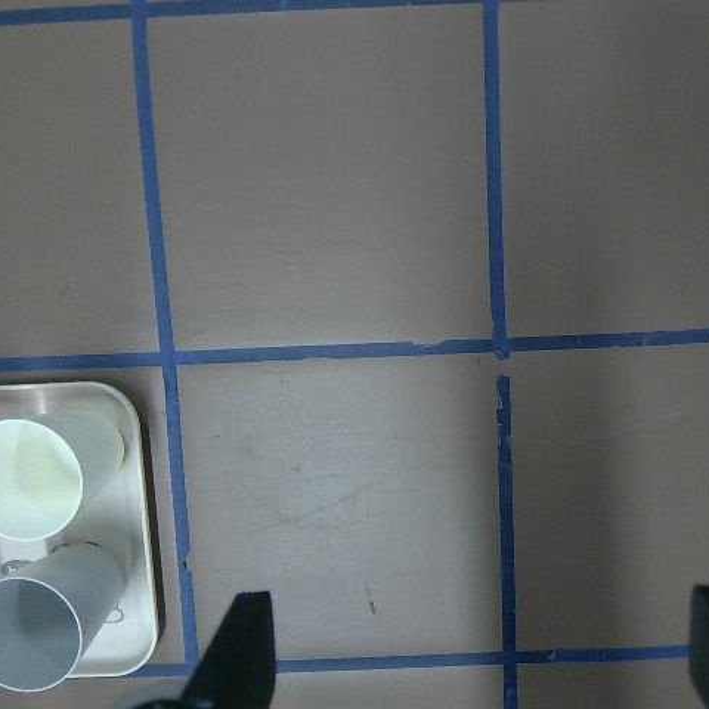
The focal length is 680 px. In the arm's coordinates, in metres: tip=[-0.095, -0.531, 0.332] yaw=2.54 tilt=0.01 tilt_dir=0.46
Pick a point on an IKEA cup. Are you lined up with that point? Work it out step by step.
IKEA cup: at (31, 621)
Going straight down, the gripper lands at: (444, 383)
Error right in the picture ≈ -0.280 m
Error up in the picture ≈ -0.150 m
Picture right, in the arm's axes = (cos(yaw), sin(yaw)) = (cos(2.54), sin(2.54)) = (-0.824, 0.566)
Picture up, in the arm's axes = (-sin(yaw), cos(yaw)) = (-0.566, -0.824)
Move = error right × picture right + error up × picture up = -0.280 × (-0.824, 0.566) + (-0.150) × (-0.566, -0.824) = (0.316, -0.035) m
Goal = tip + move = (-0.095, -0.531) + (0.316, -0.035) = (0.221, -0.566) m
Length of the move = √(0.316² + (-0.035)²) = 0.318 m
Lined up (within 0.02 m)? 0.318 ≥ 0.02, so no
